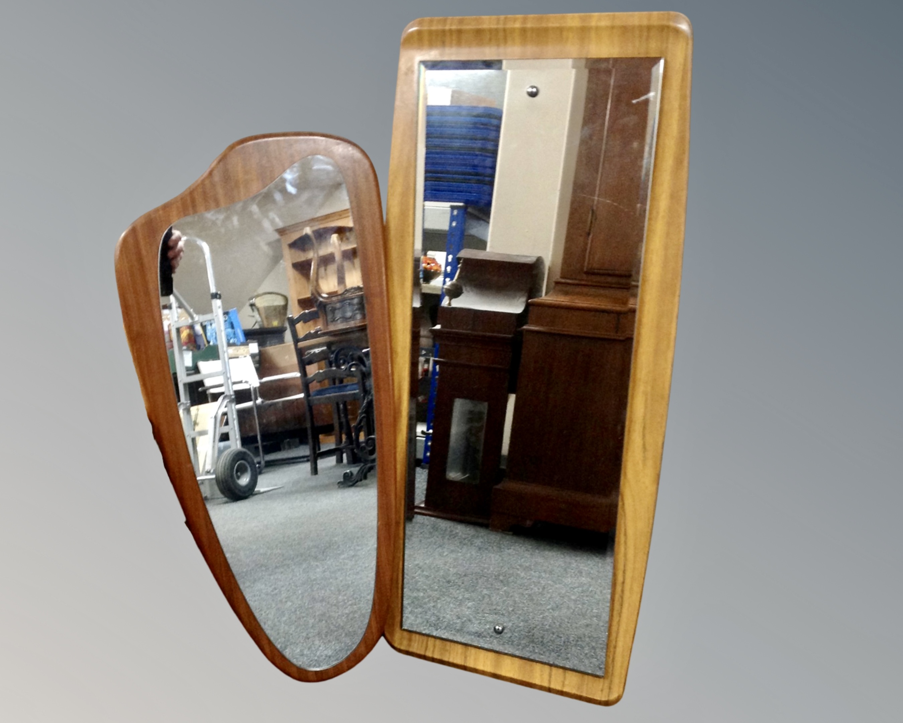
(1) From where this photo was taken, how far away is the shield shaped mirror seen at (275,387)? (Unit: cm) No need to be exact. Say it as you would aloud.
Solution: One hundred thirty-three centimetres.
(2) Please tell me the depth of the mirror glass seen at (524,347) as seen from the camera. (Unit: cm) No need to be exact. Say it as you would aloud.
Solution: One hundred thirty-three centimetres.
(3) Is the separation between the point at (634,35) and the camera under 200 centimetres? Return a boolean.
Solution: True
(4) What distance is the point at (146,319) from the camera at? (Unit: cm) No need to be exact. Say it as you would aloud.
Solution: One hundred twenty-eight centimetres.
